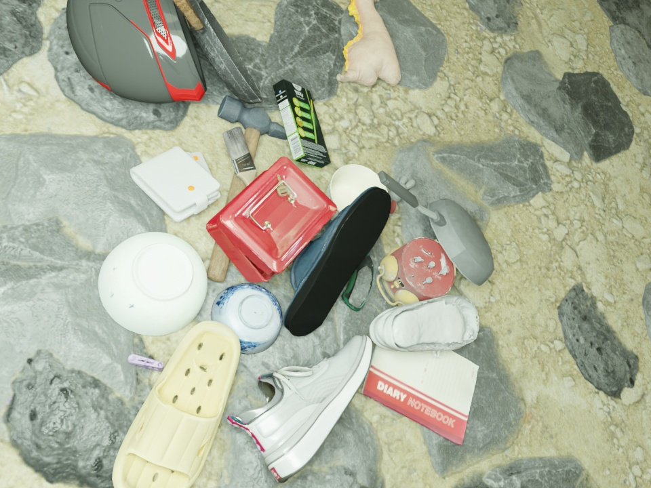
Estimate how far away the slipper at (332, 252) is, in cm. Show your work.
Edges: (378, 187), (285, 326)
Actual size across the line of sight ≈ 26.2 cm
Size in the image = √((378 − 285)² + (326 − 187)²) = 167 px
Focal length ≈ 620 px
Depth = focal length × actual size ÷ size in the image = 620 × 26.2 ÷ 167 = 97.3 cm
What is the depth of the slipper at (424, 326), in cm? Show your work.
Edges: (370, 338), (478, 316)
Actual size across the line of sight ≈ 18.7 cm
Size in the image = √((478 − 370)² + (338 − 316)²) = 110 px
Depth = focal length × actual size ÷ size in the image = 620 × 18.7 ÷ 110 = 105.4 cm
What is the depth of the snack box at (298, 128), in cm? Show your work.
Edges: (288, 80), (313, 166)
Actual size across the line of sight ≈ 15.8 cm
Size in the image = √((313 − 288)² + (166 − 80)²) = 90 px
Depth = focal length × actual size ÷ size in the image = 620 × 15.8 ÷ 90 = 108.8 cm
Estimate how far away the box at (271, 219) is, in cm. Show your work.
Edges: (231, 262), (316, 185)
Actual size across the line of sight ≈ 17.6 cm
Size in the image = √((316 − 231)² + (262 − 185)²) = 115 px
Depth = focal length × actual size ÷ size in the image = 620 × 17.6 ÷ 115 = 94.9 cm
